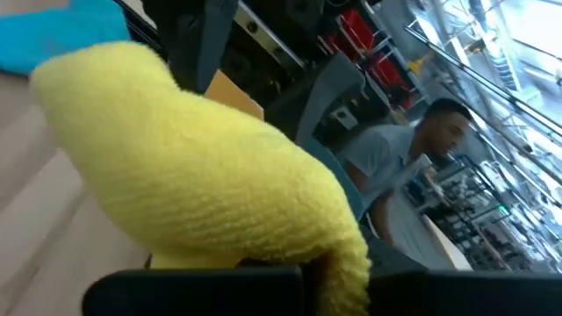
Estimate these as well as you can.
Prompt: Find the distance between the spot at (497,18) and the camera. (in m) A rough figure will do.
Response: Looks like 3.9 m.

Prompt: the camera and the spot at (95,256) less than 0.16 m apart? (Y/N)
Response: N

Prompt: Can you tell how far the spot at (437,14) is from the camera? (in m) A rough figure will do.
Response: Somewhere near 4.2 m.

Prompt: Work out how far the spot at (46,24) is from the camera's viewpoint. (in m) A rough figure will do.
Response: Maybe 0.4 m.

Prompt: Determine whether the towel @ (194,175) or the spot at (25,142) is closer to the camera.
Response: The towel @ (194,175) is in front.

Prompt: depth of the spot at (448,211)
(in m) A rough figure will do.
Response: Estimated at 4.6 m.

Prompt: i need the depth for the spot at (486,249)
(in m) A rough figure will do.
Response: Roughly 4.2 m from the viewpoint.

